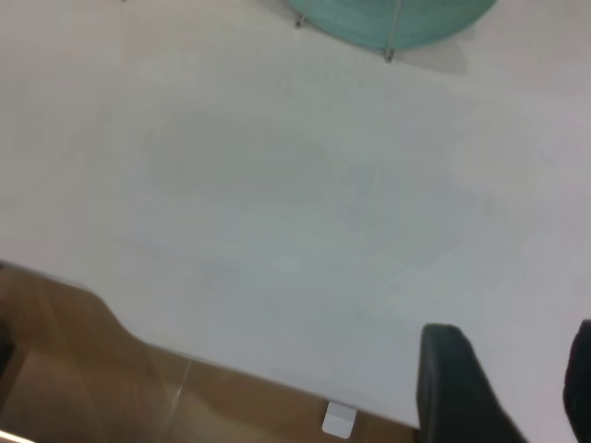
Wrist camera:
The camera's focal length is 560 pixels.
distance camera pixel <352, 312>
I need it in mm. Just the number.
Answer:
417
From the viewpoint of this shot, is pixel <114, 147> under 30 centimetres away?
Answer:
no
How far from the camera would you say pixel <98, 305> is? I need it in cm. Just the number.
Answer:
40.7
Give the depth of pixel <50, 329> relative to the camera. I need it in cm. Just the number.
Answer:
126.8
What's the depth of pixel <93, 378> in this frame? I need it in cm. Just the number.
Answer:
124.6
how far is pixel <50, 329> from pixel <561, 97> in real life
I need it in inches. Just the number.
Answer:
45.1
